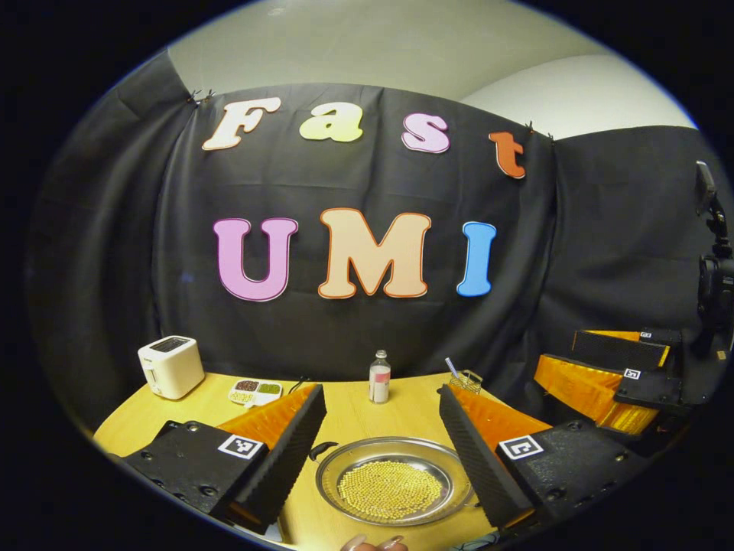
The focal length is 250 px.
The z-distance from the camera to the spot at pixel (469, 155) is 28.8 inches.
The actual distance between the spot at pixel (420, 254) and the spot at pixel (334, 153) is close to 18.4 inches.
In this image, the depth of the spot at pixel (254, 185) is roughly 27.4 inches.
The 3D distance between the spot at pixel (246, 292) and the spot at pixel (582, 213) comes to 48.1 inches.
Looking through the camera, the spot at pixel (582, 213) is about 23.7 inches away.
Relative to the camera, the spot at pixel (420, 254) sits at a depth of 28.9 inches.
